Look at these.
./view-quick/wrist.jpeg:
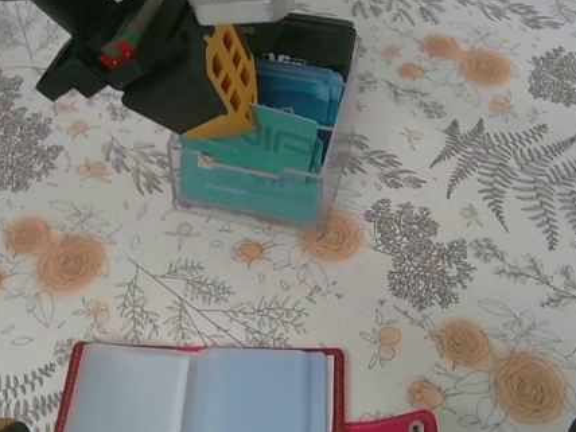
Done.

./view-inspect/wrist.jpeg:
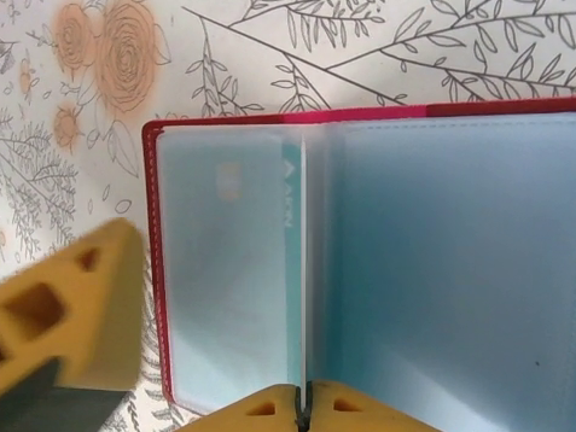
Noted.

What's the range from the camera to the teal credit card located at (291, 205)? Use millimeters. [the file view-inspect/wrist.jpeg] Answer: roughly 129 millimeters
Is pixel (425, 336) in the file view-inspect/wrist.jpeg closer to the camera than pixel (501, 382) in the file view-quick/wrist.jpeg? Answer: yes
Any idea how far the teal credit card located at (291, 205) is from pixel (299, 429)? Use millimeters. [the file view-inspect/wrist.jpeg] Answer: roughly 68 millimeters
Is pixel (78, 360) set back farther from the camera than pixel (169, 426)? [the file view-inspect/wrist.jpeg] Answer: no
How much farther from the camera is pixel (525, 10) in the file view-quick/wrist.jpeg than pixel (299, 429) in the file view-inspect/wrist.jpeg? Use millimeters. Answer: 383 millimeters
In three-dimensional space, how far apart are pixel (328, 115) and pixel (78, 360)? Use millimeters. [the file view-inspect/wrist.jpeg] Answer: roughly 83 millimeters
